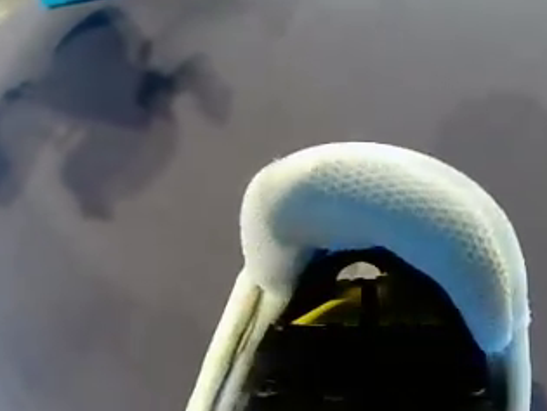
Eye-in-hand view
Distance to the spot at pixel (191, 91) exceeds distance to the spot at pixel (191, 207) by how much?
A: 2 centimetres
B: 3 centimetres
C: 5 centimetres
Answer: B
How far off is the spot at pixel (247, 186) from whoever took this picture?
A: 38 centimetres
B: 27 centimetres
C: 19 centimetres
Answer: C
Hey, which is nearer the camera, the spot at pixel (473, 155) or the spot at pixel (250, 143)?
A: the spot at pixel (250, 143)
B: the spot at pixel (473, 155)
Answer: B
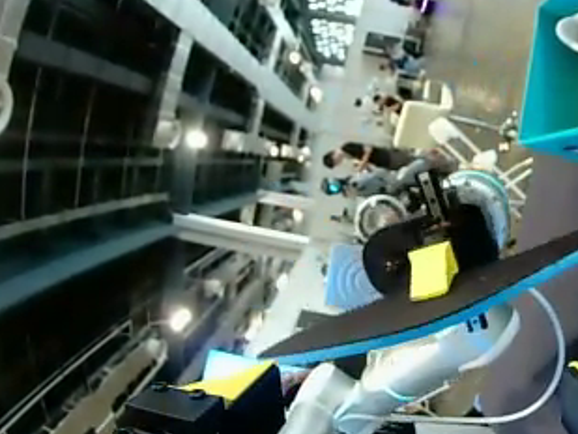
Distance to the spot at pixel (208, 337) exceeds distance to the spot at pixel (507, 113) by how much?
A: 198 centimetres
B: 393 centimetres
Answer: B
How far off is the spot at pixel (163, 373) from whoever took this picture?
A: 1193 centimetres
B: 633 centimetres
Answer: B
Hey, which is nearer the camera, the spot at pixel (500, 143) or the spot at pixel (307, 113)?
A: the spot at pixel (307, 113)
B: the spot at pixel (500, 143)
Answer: B
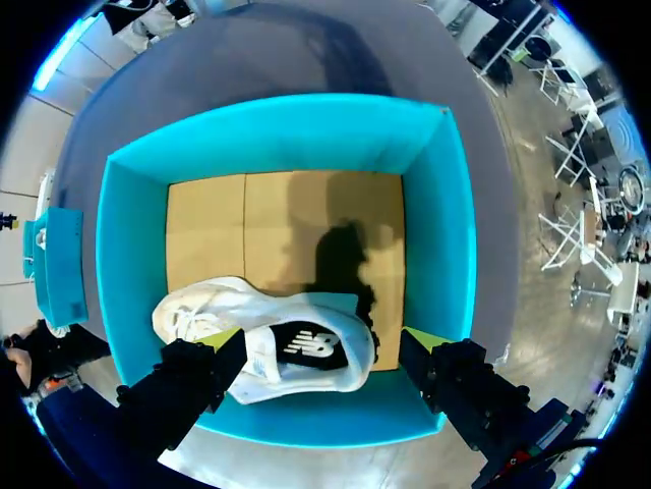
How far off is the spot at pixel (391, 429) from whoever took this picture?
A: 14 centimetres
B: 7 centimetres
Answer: A
